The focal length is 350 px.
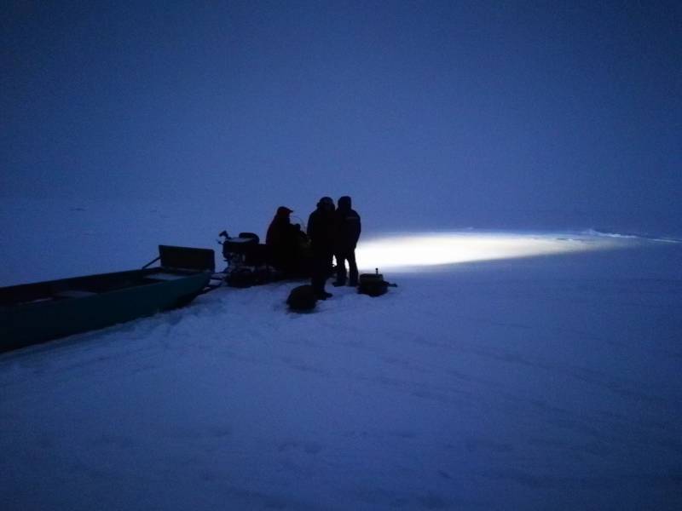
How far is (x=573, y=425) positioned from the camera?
2.83 meters

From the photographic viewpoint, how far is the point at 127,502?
7.00 ft

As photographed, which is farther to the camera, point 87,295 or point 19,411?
point 87,295

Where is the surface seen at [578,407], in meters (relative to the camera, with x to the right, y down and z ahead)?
(2.06, 1.32, 3.05)

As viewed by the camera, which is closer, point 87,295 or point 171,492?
point 171,492

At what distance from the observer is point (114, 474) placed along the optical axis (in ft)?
7.66

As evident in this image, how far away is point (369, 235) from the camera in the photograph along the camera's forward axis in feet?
62.3

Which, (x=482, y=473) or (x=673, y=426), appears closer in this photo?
(x=482, y=473)

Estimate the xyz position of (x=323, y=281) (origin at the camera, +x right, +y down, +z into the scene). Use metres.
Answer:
(-0.31, 0.46, 6.26)

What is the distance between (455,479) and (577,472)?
2.80 feet

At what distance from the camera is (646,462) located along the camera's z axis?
2.45 metres

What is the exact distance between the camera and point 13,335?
3799 mm

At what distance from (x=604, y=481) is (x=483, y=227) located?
2234cm

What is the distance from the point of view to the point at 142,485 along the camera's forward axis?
225cm

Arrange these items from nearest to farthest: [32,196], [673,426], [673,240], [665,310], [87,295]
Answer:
1. [673,426]
2. [87,295]
3. [665,310]
4. [673,240]
5. [32,196]

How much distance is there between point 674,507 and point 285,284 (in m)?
6.01

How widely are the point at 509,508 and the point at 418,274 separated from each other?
252 inches

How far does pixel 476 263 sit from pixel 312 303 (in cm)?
606

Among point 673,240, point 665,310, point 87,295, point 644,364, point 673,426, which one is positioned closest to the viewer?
point 673,426

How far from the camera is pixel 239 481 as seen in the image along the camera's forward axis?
228 cm

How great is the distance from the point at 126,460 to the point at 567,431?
3.29 metres

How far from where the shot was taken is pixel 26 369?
3625 millimetres

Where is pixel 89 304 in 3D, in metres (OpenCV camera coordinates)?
(-3.11, 0.61, 4.35)
